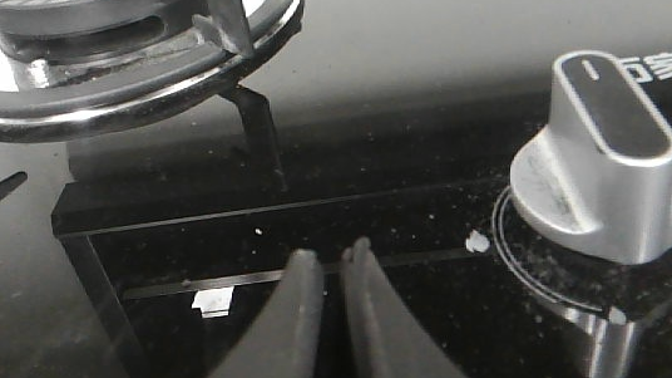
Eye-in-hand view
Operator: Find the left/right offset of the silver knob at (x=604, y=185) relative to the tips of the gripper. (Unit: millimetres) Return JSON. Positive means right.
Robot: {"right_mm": 60}
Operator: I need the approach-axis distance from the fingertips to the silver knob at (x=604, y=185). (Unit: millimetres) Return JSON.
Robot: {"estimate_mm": 23}
